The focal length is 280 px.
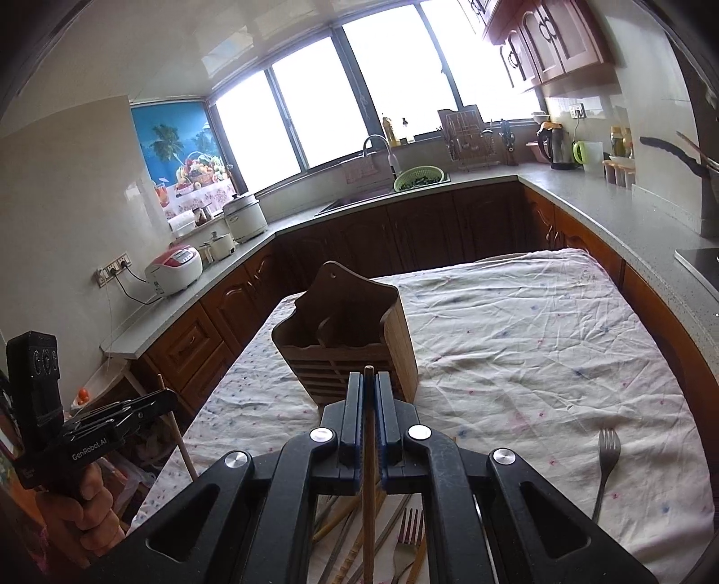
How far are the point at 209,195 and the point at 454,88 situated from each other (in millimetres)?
2086

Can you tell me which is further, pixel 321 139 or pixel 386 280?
pixel 321 139

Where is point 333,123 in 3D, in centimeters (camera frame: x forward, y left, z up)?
(182.9, 25.2, 146.0)

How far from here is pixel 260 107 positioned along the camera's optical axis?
181.2 cm

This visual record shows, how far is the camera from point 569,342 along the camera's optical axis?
31.4 cm

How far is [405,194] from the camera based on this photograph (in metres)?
1.31

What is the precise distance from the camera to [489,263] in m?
0.56

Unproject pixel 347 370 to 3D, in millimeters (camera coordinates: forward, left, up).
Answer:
(313, 21, -71)

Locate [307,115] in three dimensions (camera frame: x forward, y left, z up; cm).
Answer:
(182.3, 47.5, 157.0)

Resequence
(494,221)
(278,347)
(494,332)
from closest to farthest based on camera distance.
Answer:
(278,347) → (494,332) → (494,221)

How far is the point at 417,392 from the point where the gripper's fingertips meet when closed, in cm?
24.5

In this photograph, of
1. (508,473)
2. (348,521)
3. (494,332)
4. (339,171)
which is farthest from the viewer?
(339,171)

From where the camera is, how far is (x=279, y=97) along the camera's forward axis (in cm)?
173.3

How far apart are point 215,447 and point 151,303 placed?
135.7 centimetres

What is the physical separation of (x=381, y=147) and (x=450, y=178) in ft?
2.11

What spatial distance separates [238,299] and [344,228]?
27.24 inches

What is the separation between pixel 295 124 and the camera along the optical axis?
6.187 ft

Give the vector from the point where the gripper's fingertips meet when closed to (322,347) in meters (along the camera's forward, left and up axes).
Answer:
(0.172, 0.048, -0.007)

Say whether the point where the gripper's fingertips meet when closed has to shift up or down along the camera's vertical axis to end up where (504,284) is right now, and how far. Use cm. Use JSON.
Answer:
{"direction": "up", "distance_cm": 8.2}

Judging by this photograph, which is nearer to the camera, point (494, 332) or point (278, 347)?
point (278, 347)

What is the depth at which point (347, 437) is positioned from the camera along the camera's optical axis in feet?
0.26

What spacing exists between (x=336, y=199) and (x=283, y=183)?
62.4cm

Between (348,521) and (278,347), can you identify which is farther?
(278,347)

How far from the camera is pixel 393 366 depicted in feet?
0.94

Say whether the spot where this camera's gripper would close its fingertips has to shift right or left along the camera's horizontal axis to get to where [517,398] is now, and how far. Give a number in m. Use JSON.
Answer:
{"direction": "right", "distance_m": 0.180}

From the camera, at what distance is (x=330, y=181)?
1918mm

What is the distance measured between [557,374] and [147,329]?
51.56 inches
